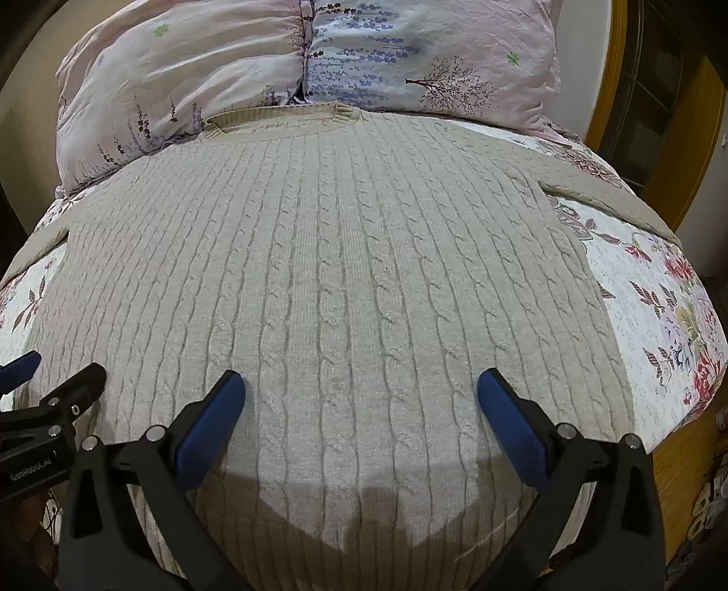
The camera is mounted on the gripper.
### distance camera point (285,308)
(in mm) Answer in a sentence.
From the viewpoint of this photo, point (285,308) is 125 mm away.

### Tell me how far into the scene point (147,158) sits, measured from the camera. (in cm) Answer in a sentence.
The camera is separated from point (147,158) by 27 cm.

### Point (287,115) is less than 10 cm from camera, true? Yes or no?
no

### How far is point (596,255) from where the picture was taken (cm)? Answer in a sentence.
Relative to the camera, point (596,255) sits at a depth of 17 cm.

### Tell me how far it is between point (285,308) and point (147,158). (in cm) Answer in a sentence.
The distance from point (285,308) to point (147,158) is 38 cm.

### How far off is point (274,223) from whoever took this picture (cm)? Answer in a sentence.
In camera coordinates, point (274,223) has a depth of 17 cm.

